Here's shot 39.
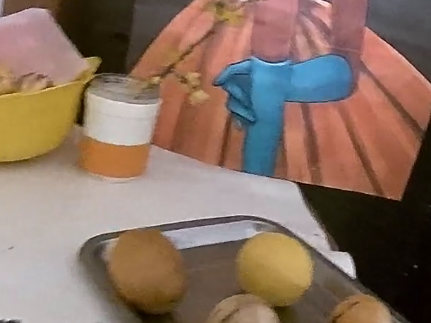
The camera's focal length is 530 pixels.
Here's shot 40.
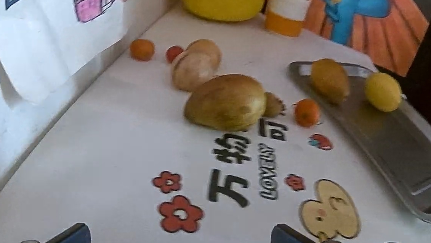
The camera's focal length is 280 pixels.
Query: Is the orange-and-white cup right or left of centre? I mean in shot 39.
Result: left
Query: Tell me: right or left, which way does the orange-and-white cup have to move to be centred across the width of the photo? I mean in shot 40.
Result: left
